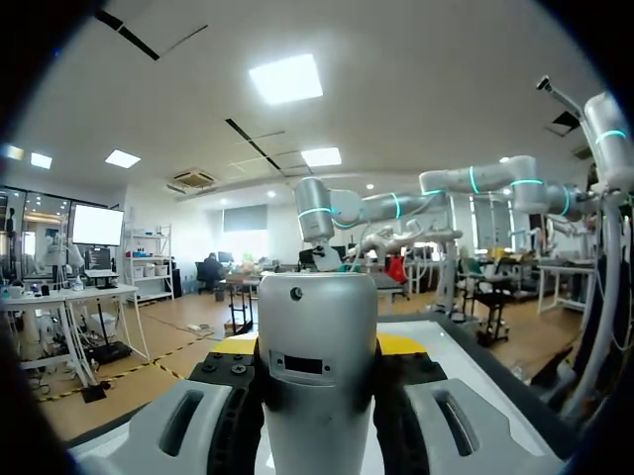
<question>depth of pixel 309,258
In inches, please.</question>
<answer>It's about 23 in away.</answer>
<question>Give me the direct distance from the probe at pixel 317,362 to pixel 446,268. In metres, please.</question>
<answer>Somewhere around 2.42 m.</answer>
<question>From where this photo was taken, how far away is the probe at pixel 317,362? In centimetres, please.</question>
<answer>That's 7 cm.</answer>
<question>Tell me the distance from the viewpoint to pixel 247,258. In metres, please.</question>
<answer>2.44 m from the camera.</answer>
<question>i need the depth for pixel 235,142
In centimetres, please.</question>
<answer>259 cm from the camera.</answer>
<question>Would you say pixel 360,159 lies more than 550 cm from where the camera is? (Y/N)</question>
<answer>N.</answer>
